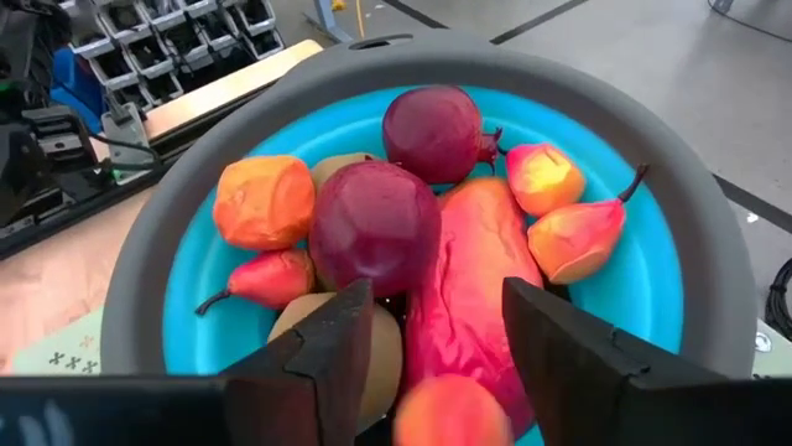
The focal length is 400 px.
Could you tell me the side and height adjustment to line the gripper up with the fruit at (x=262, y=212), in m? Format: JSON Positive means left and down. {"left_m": 0.06, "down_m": -0.01}
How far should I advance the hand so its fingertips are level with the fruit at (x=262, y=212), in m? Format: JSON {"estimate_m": 0.05}
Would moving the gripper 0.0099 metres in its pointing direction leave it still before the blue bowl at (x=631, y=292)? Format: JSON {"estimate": true}
